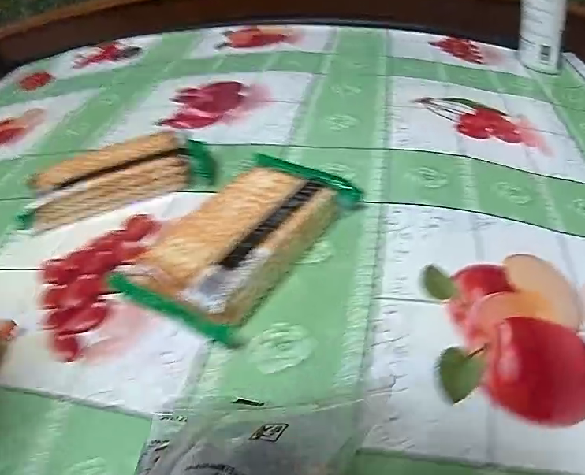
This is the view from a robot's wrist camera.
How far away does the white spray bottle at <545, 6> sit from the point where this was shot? ~39.1 cm
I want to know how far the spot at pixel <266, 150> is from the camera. ~29.5 cm
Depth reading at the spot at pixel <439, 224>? ~23.0 cm
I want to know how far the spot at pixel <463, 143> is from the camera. ~29.5 cm
